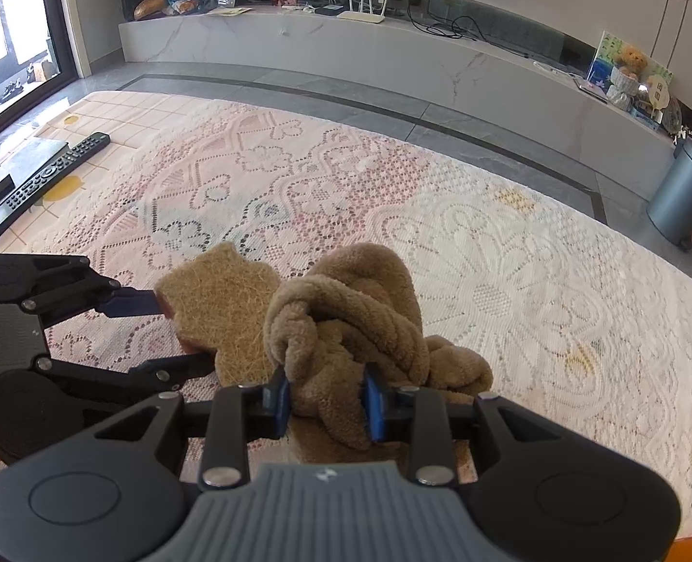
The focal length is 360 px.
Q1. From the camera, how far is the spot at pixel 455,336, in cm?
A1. 25.1 cm.

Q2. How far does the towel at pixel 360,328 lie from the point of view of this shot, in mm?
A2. 139 mm.

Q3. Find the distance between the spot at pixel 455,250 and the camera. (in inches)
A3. 11.9 in.

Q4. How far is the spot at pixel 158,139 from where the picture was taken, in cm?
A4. 38.6 cm.

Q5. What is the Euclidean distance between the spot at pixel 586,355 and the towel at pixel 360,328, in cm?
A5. 22.3 cm.

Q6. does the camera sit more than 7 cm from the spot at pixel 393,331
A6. Yes.

